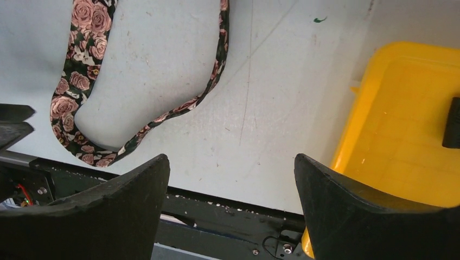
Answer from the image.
Question: In the picture, does the yellow tray at pixel (391, 155) sit to the left or to the right of the jaws of the gripper?
Answer: right

Question: For the fabric at pixel (93, 12) to end up at the yellow tray at pixel (391, 155), does it shift right or left?
Answer: right

Question: Quick one: in the image, is the fabric at pixel (93, 12) down or up from the yellow tray at pixel (391, 155)?
Answer: up

Question: Along the gripper's pointing axis, does a displacement of 500 millimeters bring the fingertips beyond the plane level with the fabric at pixel (93, 12)? (yes/no)
Answer: yes

